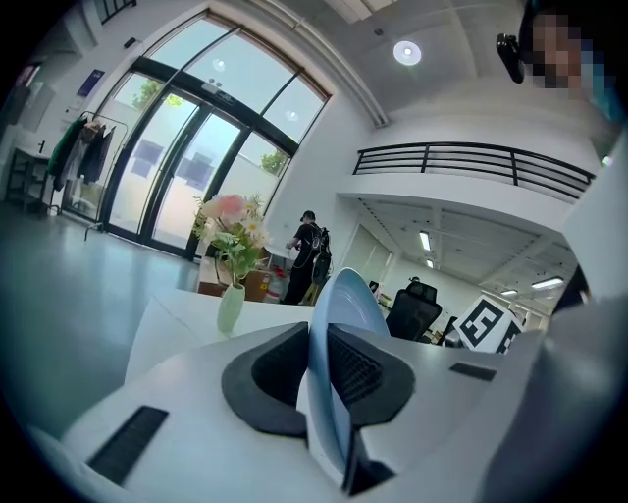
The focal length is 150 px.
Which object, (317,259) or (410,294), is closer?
(410,294)

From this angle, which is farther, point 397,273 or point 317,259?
point 397,273

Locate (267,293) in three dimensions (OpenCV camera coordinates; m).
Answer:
(-0.645, 0.591, 1.946)

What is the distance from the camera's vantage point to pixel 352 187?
2.84 m

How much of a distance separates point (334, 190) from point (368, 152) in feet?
4.33

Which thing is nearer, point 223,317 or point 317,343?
point 317,343

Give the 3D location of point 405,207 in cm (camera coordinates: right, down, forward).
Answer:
(195.9, -91.4, 281.4)

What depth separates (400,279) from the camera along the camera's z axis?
5.25 metres

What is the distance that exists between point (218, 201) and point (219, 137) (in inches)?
104.46

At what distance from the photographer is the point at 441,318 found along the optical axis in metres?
4.00

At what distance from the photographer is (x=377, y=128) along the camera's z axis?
10.180ft

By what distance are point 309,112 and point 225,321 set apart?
12.411 feet

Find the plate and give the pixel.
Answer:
(351, 300)

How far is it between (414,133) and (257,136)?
10.445 ft

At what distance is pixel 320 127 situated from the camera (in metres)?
2.47

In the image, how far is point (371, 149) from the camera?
2891mm

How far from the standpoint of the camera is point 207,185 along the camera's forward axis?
74.57 inches

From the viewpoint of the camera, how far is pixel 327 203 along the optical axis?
304.5 centimetres
